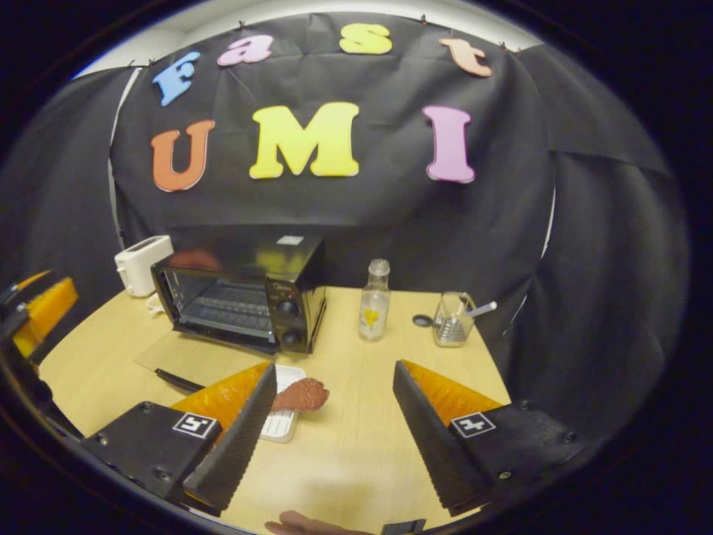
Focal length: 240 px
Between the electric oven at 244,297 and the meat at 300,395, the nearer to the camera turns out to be the meat.
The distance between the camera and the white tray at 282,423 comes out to 266 mm.
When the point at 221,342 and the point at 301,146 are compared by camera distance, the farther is the point at 301,146.
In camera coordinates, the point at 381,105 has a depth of 588 mm.
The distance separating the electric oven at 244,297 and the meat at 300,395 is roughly 381 mm.
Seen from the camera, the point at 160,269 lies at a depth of 388 mm.
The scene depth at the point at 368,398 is 360 mm.
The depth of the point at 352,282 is 820 mm.
